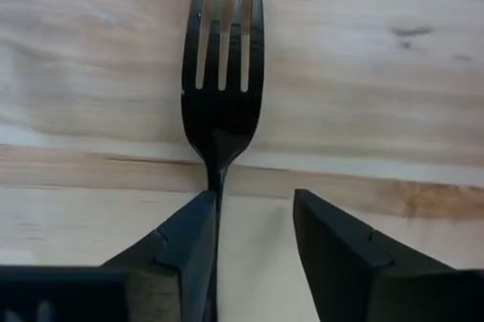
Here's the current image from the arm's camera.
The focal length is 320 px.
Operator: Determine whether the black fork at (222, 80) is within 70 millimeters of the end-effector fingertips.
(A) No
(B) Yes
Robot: B
